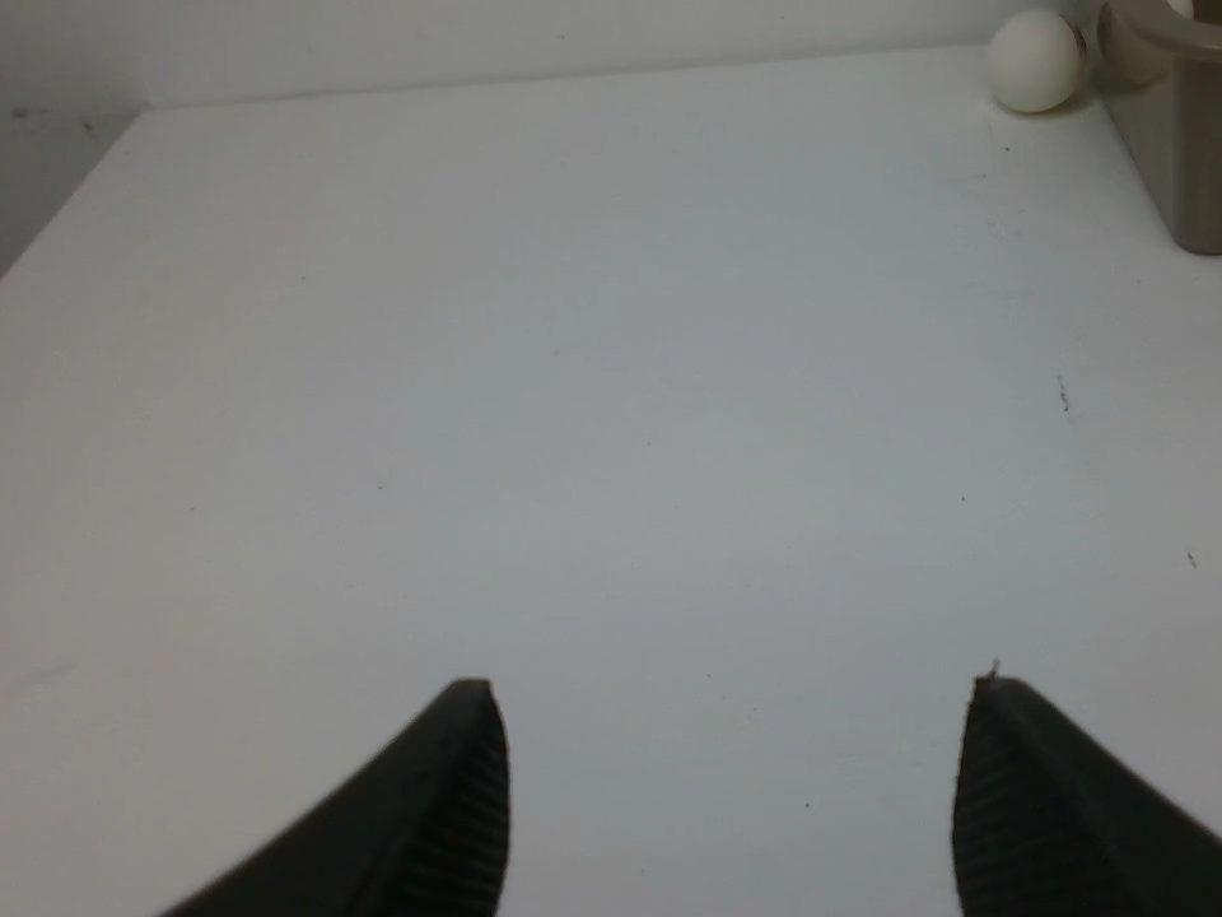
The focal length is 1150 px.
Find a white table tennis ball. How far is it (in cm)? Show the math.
Pixel: (1039, 49)
Opposite edges: (988, 61), (1085, 61)
Size in the image = 1085 − 988 = 97 px
Real size ≈ 3.7 cm
Distance = focal length × real size / size in the image = 1150 × 3.7 / 97 = 43.9 cm
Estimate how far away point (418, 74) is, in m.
0.55
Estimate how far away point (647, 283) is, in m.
0.40
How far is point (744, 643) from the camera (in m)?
0.29
